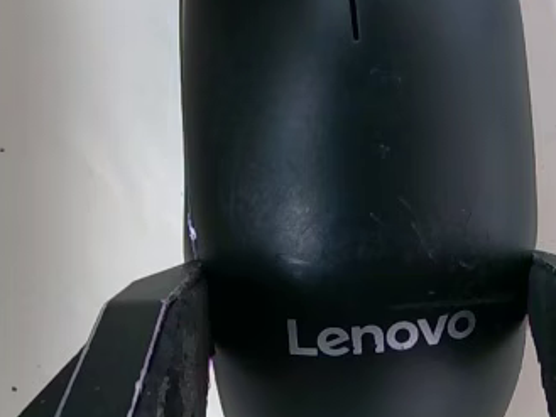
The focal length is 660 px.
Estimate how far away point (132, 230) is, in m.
0.130
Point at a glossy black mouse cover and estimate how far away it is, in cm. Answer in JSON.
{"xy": [360, 164], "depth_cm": 9.1}
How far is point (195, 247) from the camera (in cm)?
10.1
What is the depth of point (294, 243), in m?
0.090
